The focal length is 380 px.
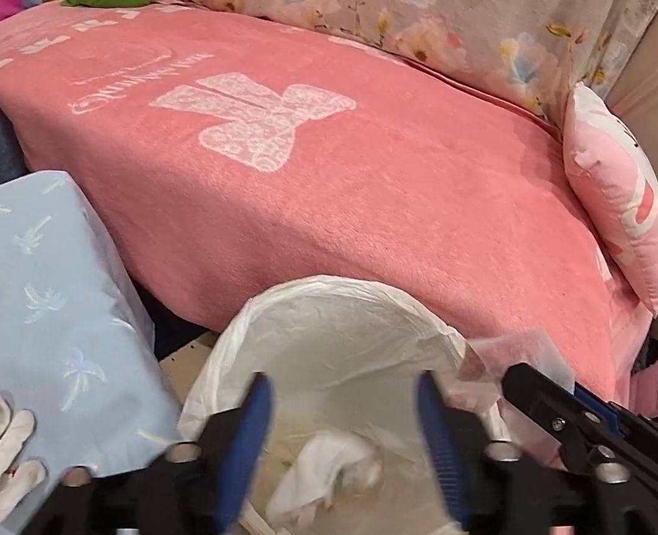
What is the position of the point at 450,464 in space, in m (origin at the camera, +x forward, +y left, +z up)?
(0.080, -0.029, -0.048)

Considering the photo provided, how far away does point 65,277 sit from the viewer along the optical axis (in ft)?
0.926

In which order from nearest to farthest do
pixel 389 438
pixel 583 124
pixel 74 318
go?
1. pixel 74 318
2. pixel 389 438
3. pixel 583 124

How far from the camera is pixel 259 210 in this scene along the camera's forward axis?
364 mm

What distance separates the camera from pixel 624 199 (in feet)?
1.532

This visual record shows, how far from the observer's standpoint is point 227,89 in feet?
1.617

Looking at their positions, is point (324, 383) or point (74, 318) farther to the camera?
point (324, 383)

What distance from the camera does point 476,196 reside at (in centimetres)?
46.7

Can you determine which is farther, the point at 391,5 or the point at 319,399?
the point at 391,5

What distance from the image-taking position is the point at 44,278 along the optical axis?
0.273 metres

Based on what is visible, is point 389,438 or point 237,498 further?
point 389,438

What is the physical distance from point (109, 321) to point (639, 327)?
2.964 feet

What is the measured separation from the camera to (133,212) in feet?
1.404

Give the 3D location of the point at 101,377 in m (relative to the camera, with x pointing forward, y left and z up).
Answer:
(0.237, 0.171, -0.079)

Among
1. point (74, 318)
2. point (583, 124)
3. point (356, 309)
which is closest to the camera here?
point (74, 318)

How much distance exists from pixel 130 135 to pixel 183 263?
0.168 metres

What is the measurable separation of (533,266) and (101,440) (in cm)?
46.4

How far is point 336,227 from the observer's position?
14.11 inches

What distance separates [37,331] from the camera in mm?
240

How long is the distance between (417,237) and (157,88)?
0.407 m

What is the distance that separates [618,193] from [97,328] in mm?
697

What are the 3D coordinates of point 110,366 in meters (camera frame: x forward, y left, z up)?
(0.246, 0.166, -0.073)

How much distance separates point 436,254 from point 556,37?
27.28 inches
